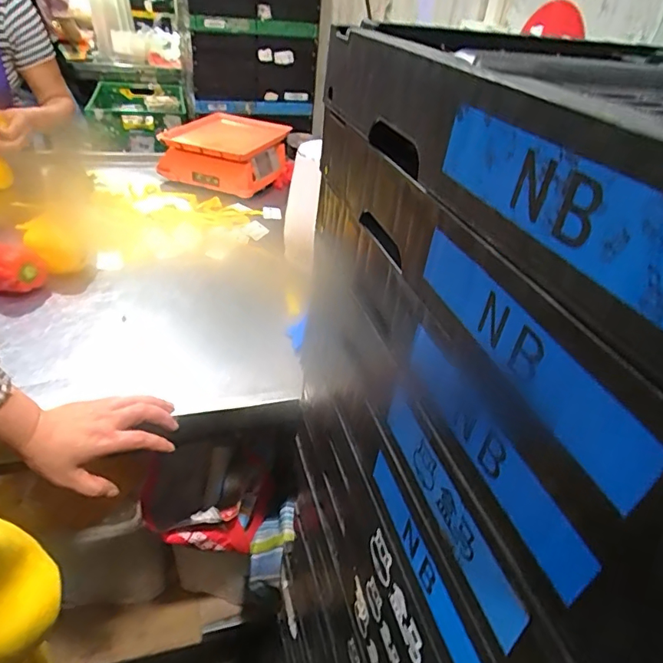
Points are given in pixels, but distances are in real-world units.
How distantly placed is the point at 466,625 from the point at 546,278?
0.419ft

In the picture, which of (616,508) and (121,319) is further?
(121,319)

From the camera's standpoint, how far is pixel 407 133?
169 millimetres

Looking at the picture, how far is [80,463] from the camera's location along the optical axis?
1.642 ft

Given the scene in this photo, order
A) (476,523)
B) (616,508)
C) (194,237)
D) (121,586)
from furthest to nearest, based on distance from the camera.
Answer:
(194,237), (121,586), (476,523), (616,508)

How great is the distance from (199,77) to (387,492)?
6.610 feet

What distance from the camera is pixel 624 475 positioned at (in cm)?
9.8

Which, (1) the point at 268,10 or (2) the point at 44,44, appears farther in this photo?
(1) the point at 268,10

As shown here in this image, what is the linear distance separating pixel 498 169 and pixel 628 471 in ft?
0.248

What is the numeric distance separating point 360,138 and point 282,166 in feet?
4.388

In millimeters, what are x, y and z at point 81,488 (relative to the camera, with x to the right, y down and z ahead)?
(-261, 164, 503)

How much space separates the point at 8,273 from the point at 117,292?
166 millimetres

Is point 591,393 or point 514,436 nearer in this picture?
point 591,393

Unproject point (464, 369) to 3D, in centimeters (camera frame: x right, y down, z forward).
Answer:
(4.3, 1.2, 15.5)

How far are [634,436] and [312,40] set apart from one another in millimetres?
2154

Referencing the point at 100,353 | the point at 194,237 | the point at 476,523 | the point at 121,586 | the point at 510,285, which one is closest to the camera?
the point at 510,285

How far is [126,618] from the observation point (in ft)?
3.021

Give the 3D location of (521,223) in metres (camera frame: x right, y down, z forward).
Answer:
(0.046, -0.026, 0.115)

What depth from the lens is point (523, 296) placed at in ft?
0.400

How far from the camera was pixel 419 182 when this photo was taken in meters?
0.167

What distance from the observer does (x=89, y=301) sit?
0.816 meters

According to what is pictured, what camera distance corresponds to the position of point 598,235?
0.094 m

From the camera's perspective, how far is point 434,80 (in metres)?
0.151
